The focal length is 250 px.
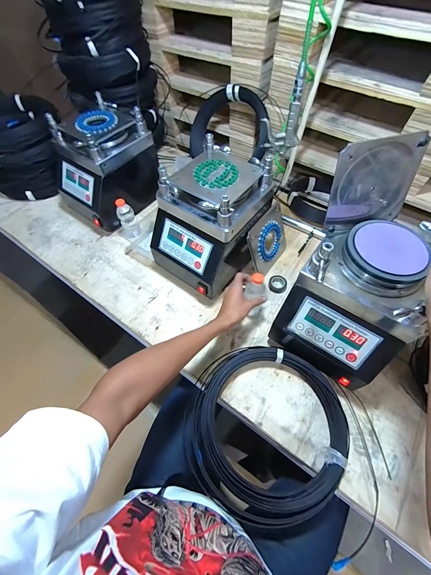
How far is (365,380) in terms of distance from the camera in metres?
0.495

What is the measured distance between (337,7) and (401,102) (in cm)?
27.7

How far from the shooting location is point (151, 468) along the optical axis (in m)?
0.548

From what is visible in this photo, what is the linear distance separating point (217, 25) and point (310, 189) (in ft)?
3.429

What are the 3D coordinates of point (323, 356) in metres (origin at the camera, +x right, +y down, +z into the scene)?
(0.239, 0.154, 0.550)

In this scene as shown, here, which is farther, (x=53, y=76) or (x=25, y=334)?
(x=53, y=76)

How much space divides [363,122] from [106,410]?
1.039 metres

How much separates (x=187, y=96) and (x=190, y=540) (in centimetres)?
151.3

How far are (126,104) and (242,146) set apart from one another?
500 mm

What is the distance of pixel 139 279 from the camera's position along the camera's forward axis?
0.763 m

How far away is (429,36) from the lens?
577 millimetres

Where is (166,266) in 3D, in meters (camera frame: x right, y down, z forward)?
(-0.152, -0.065, 0.772)

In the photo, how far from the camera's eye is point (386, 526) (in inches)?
17.98

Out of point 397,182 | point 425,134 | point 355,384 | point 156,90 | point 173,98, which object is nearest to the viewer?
point 425,134

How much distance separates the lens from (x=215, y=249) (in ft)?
1.936

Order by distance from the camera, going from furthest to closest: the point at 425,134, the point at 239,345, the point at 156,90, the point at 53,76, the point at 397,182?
the point at 53,76 → the point at 156,90 → the point at 239,345 → the point at 397,182 → the point at 425,134

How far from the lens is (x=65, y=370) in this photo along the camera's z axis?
1145mm

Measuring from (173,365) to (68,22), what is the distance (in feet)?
3.637

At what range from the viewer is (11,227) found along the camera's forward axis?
893mm

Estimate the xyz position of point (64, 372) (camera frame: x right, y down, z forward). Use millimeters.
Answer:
(-696, 392, 1147)

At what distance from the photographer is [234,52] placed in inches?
33.41

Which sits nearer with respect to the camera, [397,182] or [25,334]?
[397,182]

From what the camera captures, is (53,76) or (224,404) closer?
(224,404)
